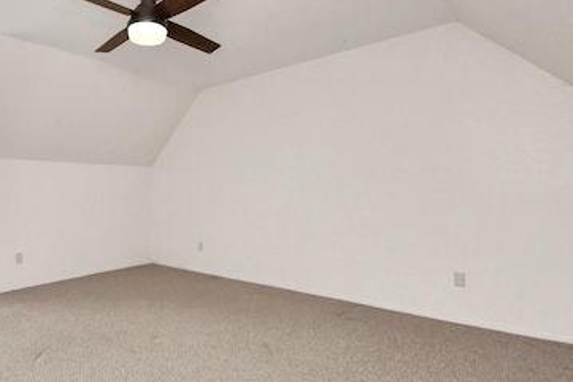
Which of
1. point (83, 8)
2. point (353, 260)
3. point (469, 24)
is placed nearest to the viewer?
point (83, 8)

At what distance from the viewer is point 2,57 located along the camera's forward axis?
300 cm

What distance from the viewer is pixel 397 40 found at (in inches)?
154

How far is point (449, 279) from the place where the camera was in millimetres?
3735

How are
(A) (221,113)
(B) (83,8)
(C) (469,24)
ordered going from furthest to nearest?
(A) (221,113), (C) (469,24), (B) (83,8)

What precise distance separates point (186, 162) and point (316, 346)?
3.13 metres

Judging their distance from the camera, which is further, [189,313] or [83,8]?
[189,313]

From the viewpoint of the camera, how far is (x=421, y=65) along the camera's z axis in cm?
382

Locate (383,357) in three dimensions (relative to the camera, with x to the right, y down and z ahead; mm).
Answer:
(595, 1106, 2866)

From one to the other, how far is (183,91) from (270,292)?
8.64 ft

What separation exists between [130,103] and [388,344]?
3.53 metres

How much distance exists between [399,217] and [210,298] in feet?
6.40

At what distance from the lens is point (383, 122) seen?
13.1 feet

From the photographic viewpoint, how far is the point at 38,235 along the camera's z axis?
13.4 feet

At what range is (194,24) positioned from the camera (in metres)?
3.06

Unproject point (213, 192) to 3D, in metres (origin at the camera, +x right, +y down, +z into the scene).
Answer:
(-0.97, 0.02, 5.01)

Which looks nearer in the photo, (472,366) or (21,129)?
(472,366)

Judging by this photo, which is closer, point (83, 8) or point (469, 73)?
point (83, 8)

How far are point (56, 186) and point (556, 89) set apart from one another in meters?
4.76

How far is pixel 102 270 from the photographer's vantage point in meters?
4.86

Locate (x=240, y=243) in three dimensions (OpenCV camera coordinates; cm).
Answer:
(-60, 63, 482)

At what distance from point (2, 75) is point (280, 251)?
3.27 m

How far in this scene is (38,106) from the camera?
11.7ft
